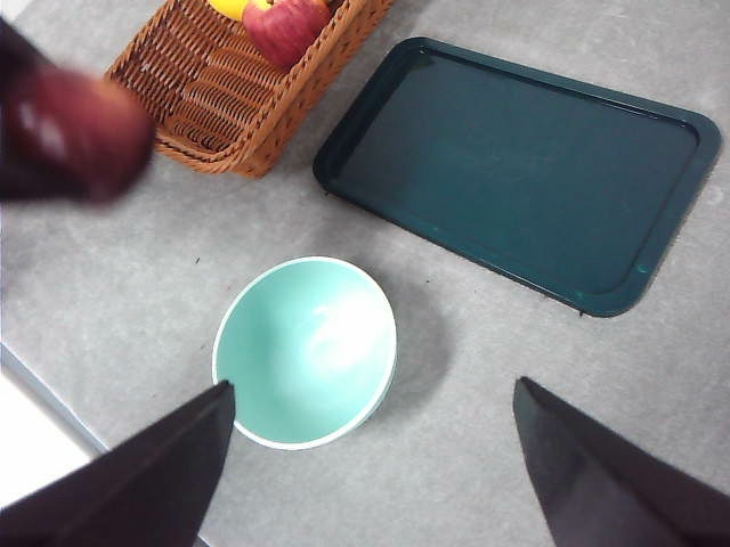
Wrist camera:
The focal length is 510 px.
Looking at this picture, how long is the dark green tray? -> 26.9 centimeters
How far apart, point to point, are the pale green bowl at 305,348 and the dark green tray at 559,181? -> 21.9 centimeters
